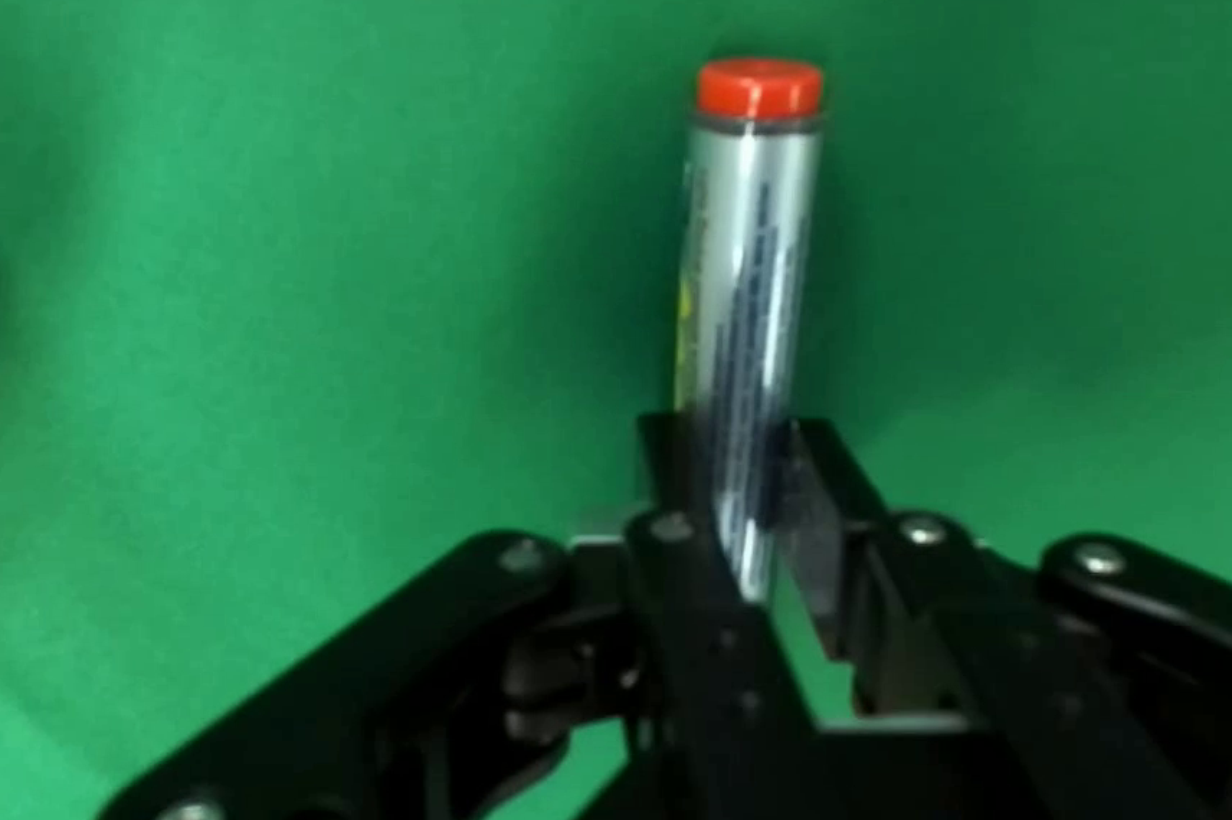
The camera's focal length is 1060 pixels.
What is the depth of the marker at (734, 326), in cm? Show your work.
Physical size ≈ 1.7 cm
Opposite edges: (679, 320), (794, 333)
Size in the image = √((794 − 679)² + (333 − 320)²) = 116 px
Depth = focal length × physical size / size in the image = 1060 × 1.7 / 116 = 15.5 cm
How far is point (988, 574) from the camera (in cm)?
11.9
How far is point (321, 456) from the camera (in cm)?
19.0
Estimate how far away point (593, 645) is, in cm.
12.1
